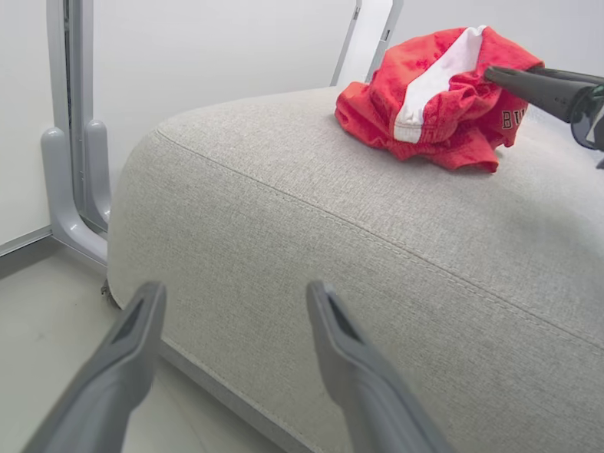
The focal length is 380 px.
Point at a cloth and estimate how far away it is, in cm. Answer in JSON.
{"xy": [429, 110], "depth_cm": 29.9}
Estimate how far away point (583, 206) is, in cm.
34.3
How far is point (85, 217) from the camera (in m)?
0.693
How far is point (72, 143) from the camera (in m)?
0.616
